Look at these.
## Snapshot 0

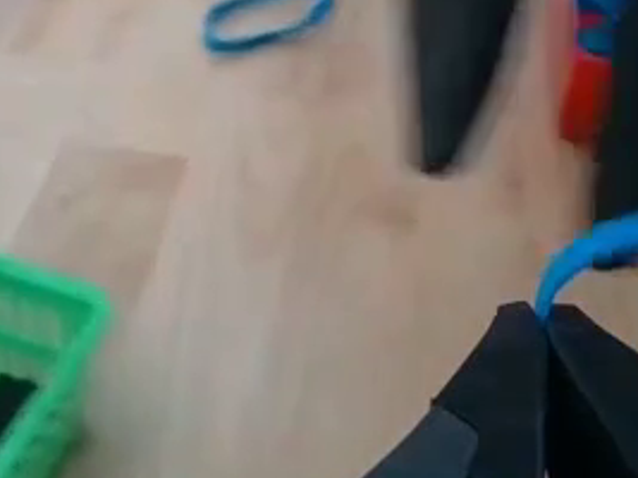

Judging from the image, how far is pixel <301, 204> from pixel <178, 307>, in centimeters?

6.4cm

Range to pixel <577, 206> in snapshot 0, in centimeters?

32.0cm

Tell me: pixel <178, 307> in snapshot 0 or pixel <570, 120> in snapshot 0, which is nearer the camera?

Pixel <178, 307> in snapshot 0

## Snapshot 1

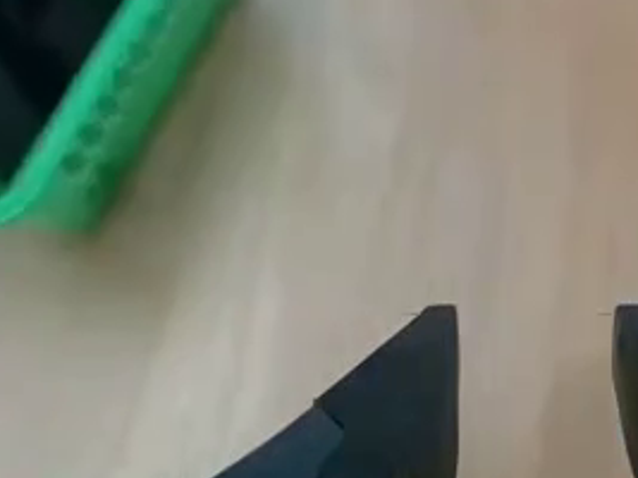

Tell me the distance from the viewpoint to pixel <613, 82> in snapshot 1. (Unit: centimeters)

20.7cm

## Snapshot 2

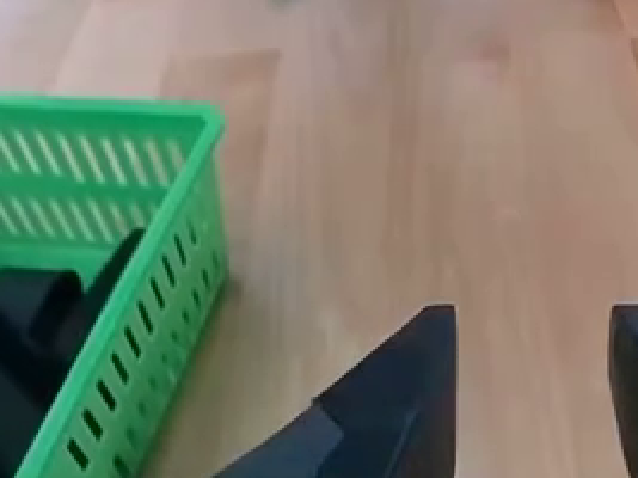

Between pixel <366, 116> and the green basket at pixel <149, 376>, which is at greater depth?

Pixel <366, 116>

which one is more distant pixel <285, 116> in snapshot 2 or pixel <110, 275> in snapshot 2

Pixel <285, 116> in snapshot 2

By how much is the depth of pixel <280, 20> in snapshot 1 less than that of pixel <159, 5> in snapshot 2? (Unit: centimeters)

14.9cm

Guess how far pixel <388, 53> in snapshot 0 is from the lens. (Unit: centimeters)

37.6cm

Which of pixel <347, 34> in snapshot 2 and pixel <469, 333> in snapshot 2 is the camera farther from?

Pixel <347, 34> in snapshot 2

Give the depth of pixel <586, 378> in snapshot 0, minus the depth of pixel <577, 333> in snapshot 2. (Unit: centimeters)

-13.0cm

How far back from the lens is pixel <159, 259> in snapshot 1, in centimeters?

19.7cm

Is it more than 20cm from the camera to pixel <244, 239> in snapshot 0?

Yes

